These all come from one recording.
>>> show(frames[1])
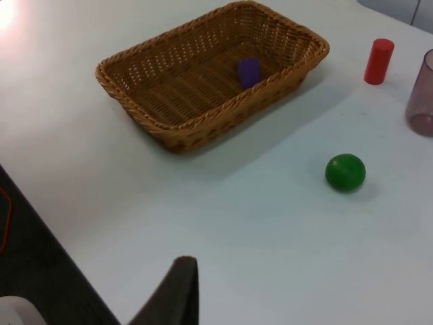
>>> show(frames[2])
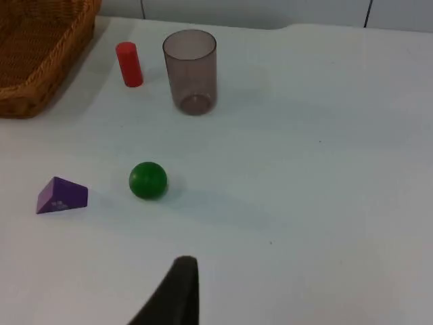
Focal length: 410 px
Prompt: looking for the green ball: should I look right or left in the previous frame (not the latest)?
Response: right

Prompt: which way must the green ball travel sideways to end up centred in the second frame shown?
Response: right

